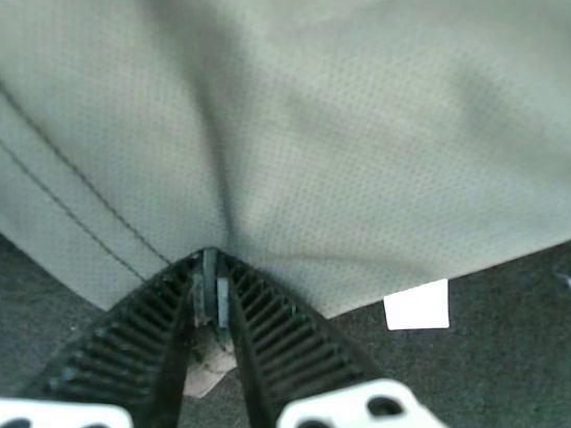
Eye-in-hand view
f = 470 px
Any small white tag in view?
yes
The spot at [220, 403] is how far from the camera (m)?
~0.140 m
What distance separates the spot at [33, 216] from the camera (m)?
~0.129 m
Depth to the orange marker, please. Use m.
orange marker not found
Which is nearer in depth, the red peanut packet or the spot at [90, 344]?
not in this picture
